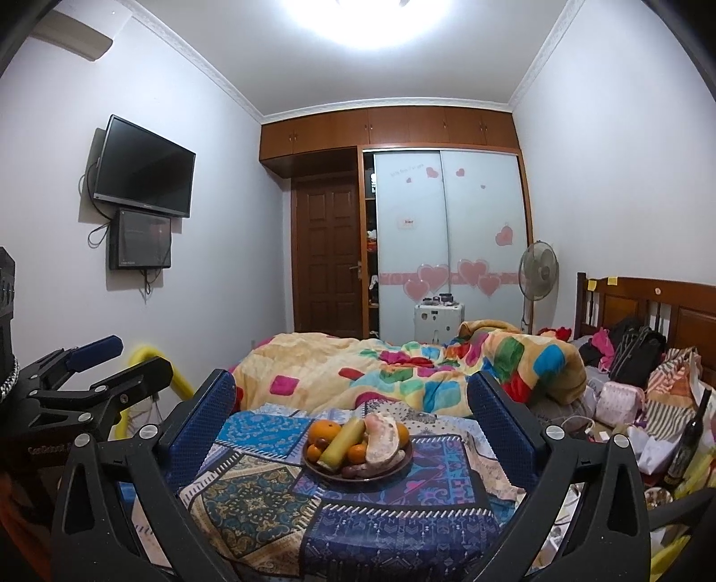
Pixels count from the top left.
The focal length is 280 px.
Guess how far the point at [349, 153] is from the lens. A rough figure will do.
The depth is 8 ft.
What's the camera's distance to the point at [479, 287]? A rough figure will do.
7 ft.
What's the spatial distance between the point at [195, 447] and the point at [479, 287]? A rough figure will do.
~8 ft
From this vantage point, how far off is the point at [390, 79]? A rough figure will do.
Looks like 6 ft.
Does the camera see the point at [195, 447] from a shorter distance than the point at [309, 151]?
yes
